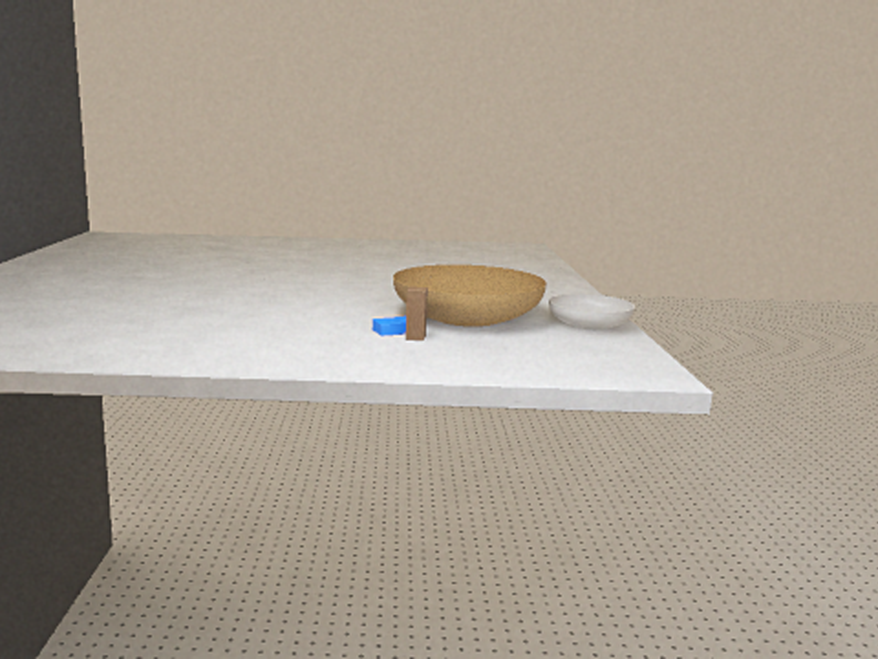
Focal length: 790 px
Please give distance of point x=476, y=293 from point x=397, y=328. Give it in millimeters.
238 mm.
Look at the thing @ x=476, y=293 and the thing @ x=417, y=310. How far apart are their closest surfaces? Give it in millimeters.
18 mm.
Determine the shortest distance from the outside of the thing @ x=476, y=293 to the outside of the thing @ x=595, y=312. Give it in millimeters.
12 mm.
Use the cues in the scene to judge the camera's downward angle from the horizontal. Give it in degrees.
15 deg.
